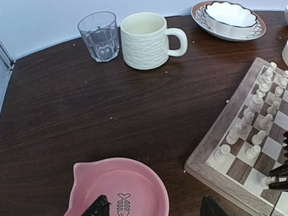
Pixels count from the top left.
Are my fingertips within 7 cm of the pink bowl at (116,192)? No
